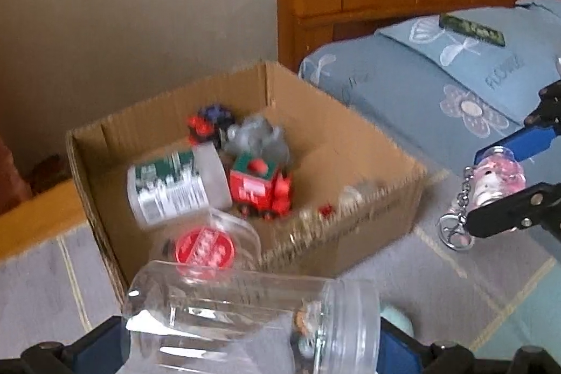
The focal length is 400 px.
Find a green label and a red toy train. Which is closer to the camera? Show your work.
Green label: at (461, 26), depth ≈ 72.3 cm
Red toy train: at (260, 187), depth ≈ 32.0 cm
Comparison: 32.0 < 72.3
Closer to the camera: red toy train
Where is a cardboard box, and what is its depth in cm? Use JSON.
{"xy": [338, 150], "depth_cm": 39.8}
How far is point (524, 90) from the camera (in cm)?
62.7
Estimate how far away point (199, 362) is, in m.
0.12
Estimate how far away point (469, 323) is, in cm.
28.9
